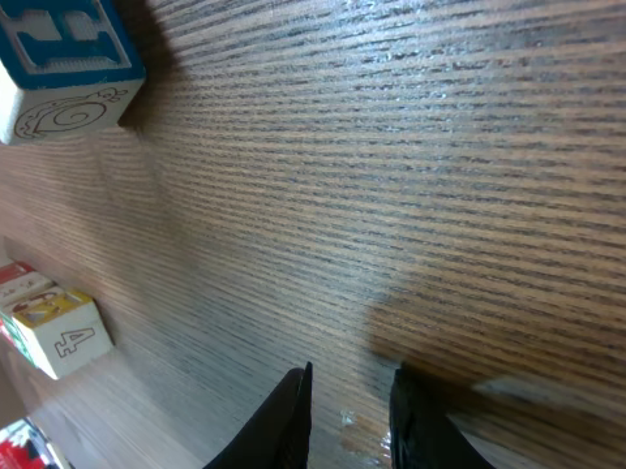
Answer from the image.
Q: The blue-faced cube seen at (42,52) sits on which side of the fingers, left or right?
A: left
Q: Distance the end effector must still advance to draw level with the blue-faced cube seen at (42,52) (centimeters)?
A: 2.8
